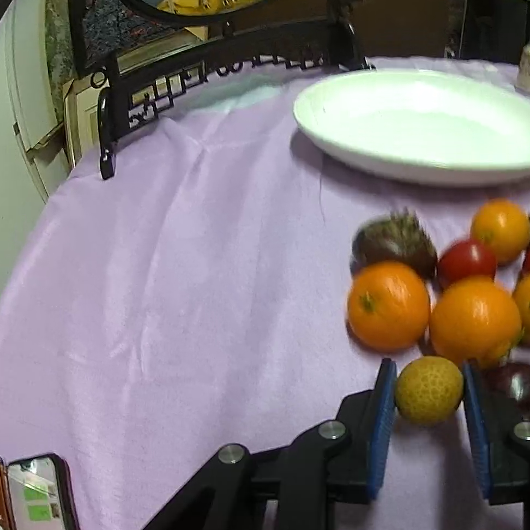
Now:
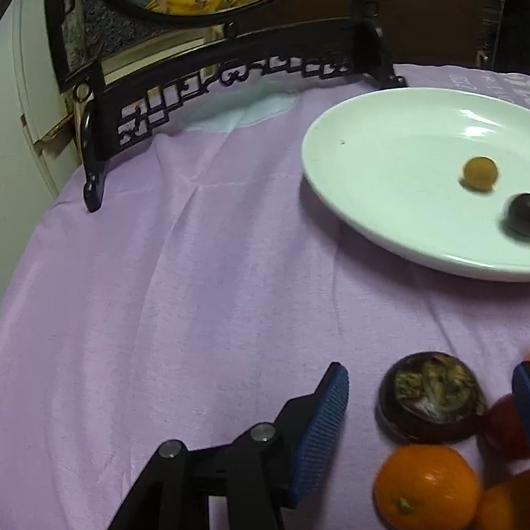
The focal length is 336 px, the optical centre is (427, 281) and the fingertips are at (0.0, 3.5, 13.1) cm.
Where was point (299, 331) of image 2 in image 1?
[293, 222]
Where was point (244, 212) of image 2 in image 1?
[247, 158]
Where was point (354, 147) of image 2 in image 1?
[333, 113]
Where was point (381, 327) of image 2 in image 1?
[355, 217]
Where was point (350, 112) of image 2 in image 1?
[330, 89]
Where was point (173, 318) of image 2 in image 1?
[190, 226]
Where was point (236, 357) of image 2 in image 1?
[244, 243]
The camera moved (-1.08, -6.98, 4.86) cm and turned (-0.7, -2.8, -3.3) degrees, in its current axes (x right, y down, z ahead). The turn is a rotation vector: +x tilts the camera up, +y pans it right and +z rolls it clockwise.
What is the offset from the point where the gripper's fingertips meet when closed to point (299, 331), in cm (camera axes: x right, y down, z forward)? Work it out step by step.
Match in image 1: (293, 222)
Lens distortion: too large to triangulate
Depth by eye ≈ 15.7 cm
Right of the camera ≈ -6.4 cm
Down from the camera ≈ 2.5 cm
Offset = (right, down, depth) - fingertips = (-6.4, 2.5, 15.7) - (0.0, 3.5, 13.1) = (-6.4, -1.0, 2.6) cm
Between the fingers? no
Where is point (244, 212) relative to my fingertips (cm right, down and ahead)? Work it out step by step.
Match in image 1: (247, 158)
Lens distortion: too large to triangulate
Depth by eye ≈ 20.7 cm
Right of the camera ≈ -12.8 cm
Down from the camera ≈ -4.8 cm
Offset = (right, down, depth) - fingertips = (-12.8, -4.8, 20.7) - (0.0, 3.5, 13.1) = (-12.8, -8.3, 7.6) cm
Between the fingers? no
